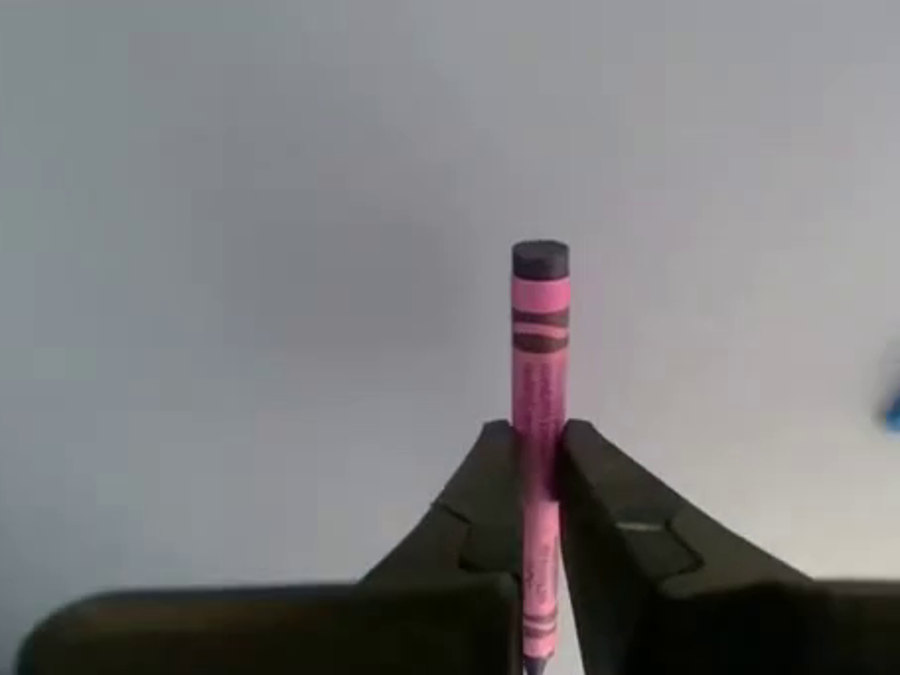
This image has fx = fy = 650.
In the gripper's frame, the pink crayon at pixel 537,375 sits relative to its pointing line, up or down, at 1.9 cm up.
